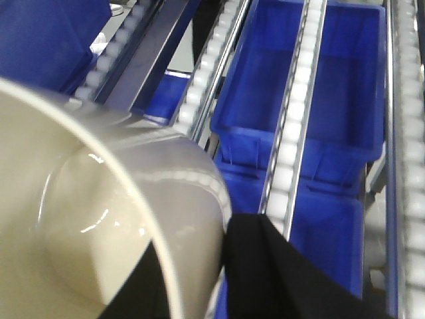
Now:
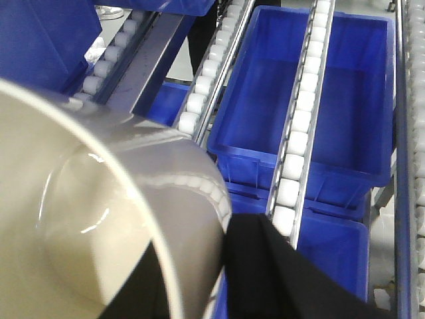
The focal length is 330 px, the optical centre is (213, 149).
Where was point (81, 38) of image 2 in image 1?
[93, 21]
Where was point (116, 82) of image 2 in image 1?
[127, 62]
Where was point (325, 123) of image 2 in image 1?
[321, 108]
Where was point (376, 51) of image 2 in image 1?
[369, 39]
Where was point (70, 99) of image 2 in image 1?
on the gripper
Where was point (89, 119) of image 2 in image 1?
on the gripper
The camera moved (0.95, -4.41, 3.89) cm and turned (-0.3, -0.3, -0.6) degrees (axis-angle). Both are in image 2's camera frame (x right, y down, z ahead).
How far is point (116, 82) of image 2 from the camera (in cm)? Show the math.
In image 1: (127, 62)
Lens distortion: small
Corrected for the turn = (127, 62) rotated by (0.3, 0.3, 0.6) degrees = (130, 59)
Shift in y = 59 - 82 = -23 px
Pixels from centre = 59 - 149 = -90 px
Depth = (focal length × move down - pixels from centre × move ahead) / shift = (330 × (-4.41) - (-90) × 3.89) / (-23) = (-1455.3 - (-350.1)) / (-23) = -1105.2 / (-23) = 48.1 cm
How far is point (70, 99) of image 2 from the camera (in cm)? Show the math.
In image 1: it moves with the camera, so can't triangulate
Depth ≈ 9.3 cm
